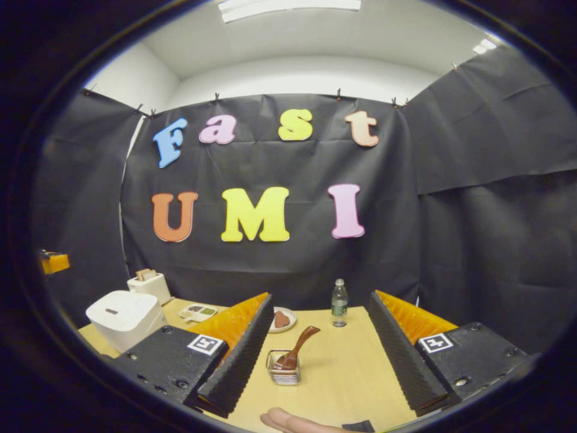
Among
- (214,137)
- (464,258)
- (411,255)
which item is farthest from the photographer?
(214,137)

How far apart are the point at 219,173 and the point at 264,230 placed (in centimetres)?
42.7

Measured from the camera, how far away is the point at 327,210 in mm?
942

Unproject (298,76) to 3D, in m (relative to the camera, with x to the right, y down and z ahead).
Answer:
(0.013, -1.195, 1.070)

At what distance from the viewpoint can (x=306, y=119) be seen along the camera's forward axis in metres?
0.99

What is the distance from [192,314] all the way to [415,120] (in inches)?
65.83

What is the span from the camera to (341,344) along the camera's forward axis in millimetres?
486

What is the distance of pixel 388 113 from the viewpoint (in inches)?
38.25

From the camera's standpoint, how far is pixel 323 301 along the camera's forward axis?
2.988 ft

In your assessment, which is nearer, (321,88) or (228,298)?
(228,298)

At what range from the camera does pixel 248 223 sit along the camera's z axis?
37.77 inches

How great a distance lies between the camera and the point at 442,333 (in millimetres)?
53

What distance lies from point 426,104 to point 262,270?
1385mm

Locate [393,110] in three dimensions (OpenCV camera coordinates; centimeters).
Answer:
(66.9, -82.3, 96.3)

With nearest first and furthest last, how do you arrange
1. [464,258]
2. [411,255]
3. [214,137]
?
1. [464,258]
2. [411,255]
3. [214,137]

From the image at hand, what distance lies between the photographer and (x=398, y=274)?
2.902 ft

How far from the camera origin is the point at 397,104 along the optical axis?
974 millimetres

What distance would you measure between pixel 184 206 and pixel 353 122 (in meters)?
1.11

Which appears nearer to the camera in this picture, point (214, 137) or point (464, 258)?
point (464, 258)

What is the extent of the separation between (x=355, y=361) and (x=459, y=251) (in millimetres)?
685

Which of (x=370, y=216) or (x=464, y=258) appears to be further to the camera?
(x=370, y=216)

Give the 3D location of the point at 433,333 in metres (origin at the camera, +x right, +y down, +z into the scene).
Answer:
(0.074, 0.073, 0.062)

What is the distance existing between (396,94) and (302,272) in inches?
64.56
